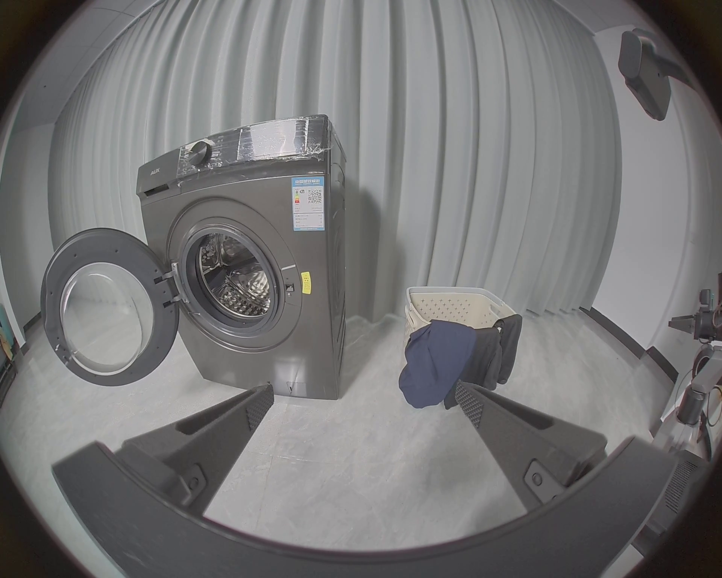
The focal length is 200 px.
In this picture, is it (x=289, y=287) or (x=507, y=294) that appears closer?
(x=289, y=287)

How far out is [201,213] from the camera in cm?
39.2

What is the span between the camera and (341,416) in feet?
2.031

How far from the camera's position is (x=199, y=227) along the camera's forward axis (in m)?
0.403

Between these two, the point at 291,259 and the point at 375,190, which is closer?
the point at 291,259

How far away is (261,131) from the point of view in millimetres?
310

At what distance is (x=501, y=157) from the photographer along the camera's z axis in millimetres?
747

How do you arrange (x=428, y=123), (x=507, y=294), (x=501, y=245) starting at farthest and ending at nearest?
1. (x=507, y=294)
2. (x=501, y=245)
3. (x=428, y=123)

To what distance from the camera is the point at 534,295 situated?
1158 mm

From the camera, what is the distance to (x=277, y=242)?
1.379ft

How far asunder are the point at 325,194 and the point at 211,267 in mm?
680

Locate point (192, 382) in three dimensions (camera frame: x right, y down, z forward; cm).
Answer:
(-75.2, 42.0, 64.7)

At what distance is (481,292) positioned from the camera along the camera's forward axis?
0.771 meters

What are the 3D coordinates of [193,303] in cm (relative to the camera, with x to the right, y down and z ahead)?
(-53.5, 4.8, 50.4)

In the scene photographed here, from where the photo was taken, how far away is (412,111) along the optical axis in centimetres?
72.5

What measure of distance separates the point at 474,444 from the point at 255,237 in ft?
2.983

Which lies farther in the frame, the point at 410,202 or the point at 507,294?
the point at 507,294

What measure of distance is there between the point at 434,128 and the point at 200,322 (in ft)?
4.035

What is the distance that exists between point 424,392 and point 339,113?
115.7cm

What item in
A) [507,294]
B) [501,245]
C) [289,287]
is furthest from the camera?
[507,294]

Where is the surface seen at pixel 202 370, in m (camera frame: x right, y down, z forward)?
(-0.659, 0.341, 0.639)

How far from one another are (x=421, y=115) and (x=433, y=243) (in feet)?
2.132

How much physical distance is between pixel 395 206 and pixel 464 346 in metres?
0.720
